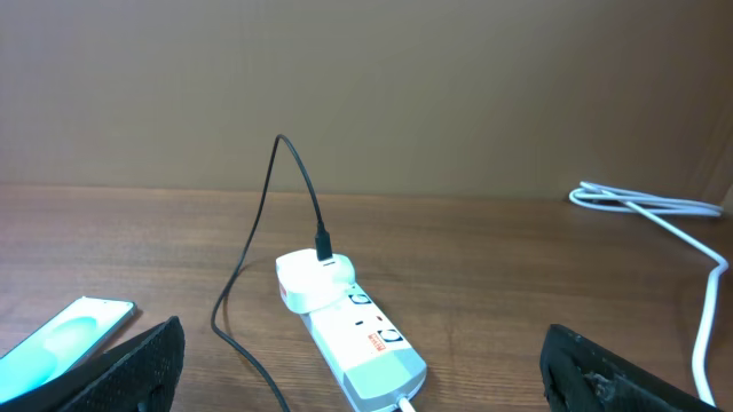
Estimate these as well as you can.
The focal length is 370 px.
Operator: If the gripper moves 24 cm in the direction it points, is it still short of the phone, or not? Answer yes or no.
Robot: No.
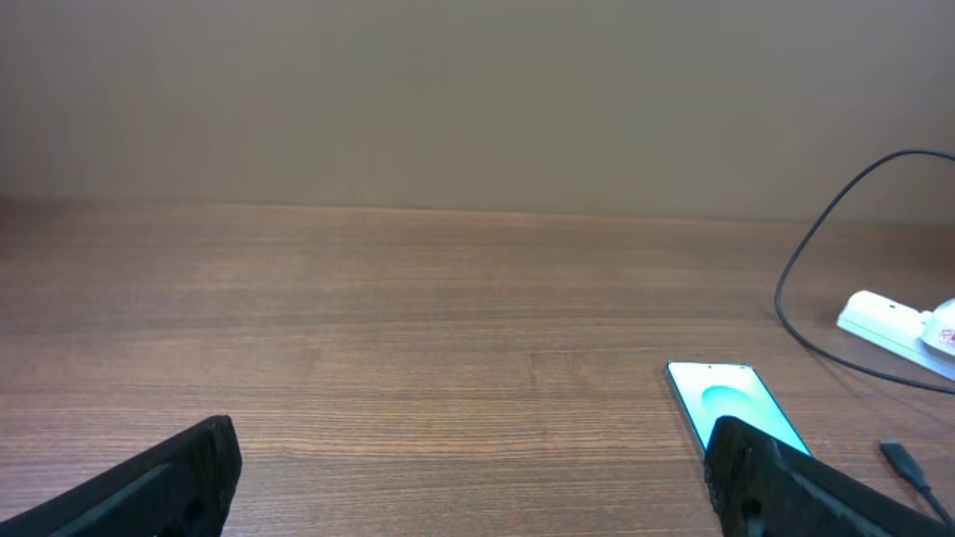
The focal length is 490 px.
Operator: If the gripper moves 40 cm in the direction it points, is it still short of the phone, or not? Answer yes or no.
Robot: No.
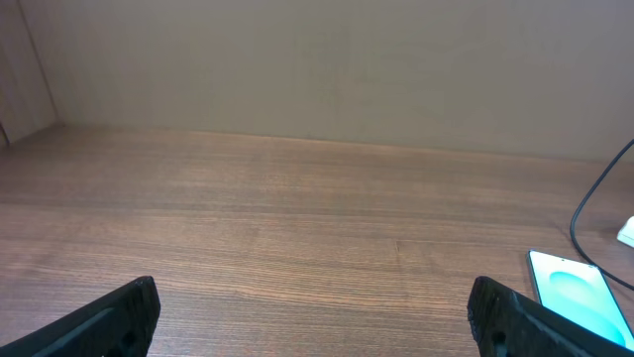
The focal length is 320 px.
Operator: If the gripper moves 10 cm in the direction it points, is it still short of the phone, or not? Answer yes or no.
Robot: Yes.
